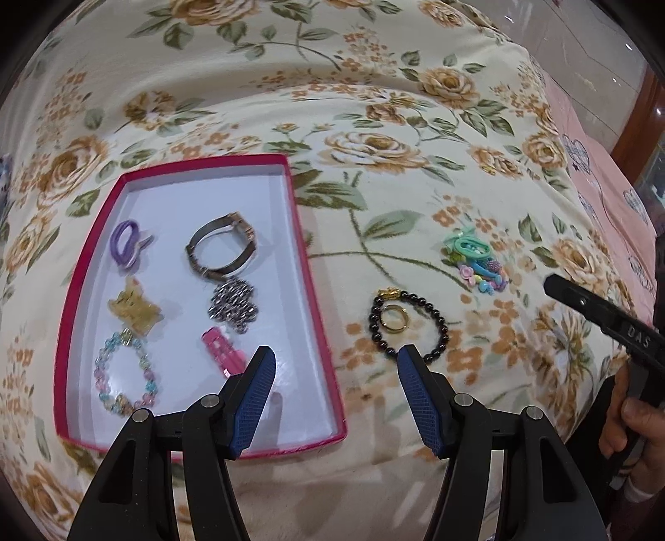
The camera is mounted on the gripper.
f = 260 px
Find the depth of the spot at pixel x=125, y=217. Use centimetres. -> Maybe 20.6 centimetres.
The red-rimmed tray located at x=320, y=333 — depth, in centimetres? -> It's 16.4 centimetres away.
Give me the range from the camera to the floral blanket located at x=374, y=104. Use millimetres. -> Roughly 396 millimetres from the viewpoint.
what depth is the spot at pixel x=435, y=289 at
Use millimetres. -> Close to 216 millimetres.
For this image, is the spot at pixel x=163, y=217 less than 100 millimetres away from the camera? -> no
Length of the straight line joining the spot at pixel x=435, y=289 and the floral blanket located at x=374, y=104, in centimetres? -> Just about 39.0 centimetres.
